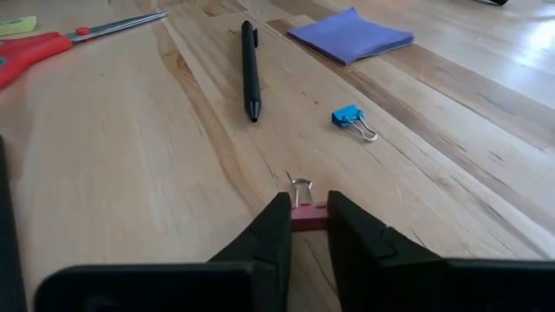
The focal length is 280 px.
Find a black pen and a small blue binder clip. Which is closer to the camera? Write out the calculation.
Black pen: pixel (249, 35), depth ≈ 22.4 cm
Small blue binder clip: pixel (349, 115), depth ≈ 15.0 cm
Compare the depths: 15.0 < 22.4
Answer: small blue binder clip
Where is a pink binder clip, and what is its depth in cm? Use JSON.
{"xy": [309, 212], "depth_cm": 10.8}
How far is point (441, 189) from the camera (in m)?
0.120
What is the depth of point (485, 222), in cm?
10.8
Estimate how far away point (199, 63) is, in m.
0.206
